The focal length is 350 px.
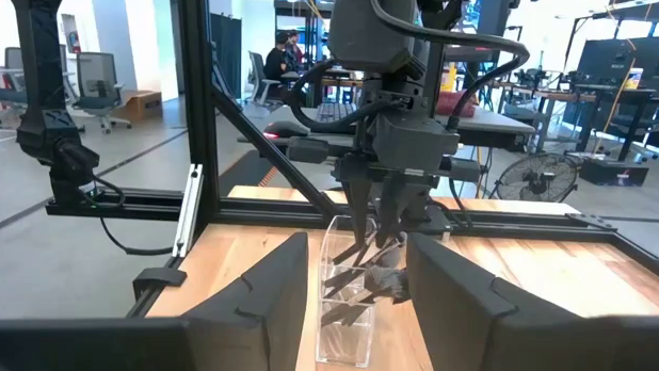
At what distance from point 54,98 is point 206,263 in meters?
0.371

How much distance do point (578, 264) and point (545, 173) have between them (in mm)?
2431

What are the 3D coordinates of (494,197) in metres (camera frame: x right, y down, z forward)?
(1.293, 0.097, 2.719)

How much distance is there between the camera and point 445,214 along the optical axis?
0.650 m

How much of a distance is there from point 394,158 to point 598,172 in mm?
4455

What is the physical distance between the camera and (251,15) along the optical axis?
15.824ft

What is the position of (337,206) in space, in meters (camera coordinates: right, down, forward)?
(0.014, 0.037, 0.622)

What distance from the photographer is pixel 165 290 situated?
1.457 feet

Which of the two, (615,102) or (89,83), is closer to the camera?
(615,102)

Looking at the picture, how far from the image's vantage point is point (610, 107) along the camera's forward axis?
3930 millimetres

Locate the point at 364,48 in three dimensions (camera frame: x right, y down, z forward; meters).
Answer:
(0.023, -0.092, 0.234)

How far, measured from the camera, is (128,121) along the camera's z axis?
4.869 m

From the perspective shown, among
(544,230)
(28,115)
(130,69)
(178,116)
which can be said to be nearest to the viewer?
(28,115)

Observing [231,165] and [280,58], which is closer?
[231,165]

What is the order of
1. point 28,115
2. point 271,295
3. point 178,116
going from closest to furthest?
point 271,295
point 28,115
point 178,116

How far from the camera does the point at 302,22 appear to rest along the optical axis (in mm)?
4731

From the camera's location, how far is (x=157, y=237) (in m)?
0.669

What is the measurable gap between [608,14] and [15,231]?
19.741ft

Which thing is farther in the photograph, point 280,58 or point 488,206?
point 280,58

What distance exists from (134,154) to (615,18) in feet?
18.619

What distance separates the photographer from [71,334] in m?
0.035

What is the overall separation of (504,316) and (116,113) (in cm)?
578.8

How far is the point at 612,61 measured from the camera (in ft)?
12.538
